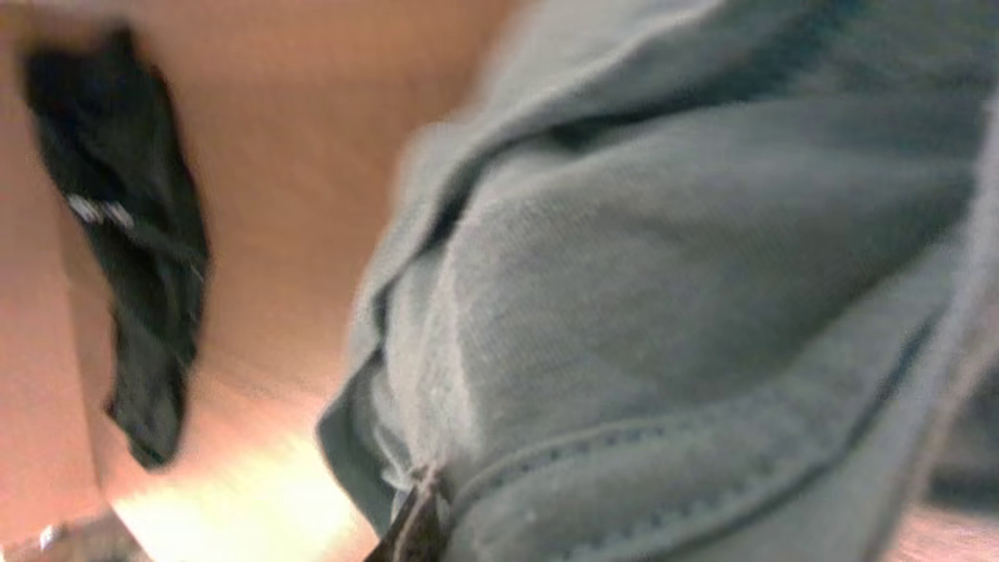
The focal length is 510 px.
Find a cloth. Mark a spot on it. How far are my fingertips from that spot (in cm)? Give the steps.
Where the fingertips would meet: pixel (493, 465), depth ≈ 9.5 cm
Cloth: pixel (99, 100), depth ≈ 48.0 cm
Forward = object depth − fingertip depth = 48.0 − 9.5 = 38.5 cm
Right of the fingertips ≈ -37.8 cm
Down from the fingertips ≈ -20.6 cm
Total distance = √(forward² + right² + down²) = √(38.5² + (-37.8)² + (-20.6)²) = 57.8 cm
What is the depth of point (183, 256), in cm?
46.1
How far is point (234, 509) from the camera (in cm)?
52.1
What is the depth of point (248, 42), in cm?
38.0
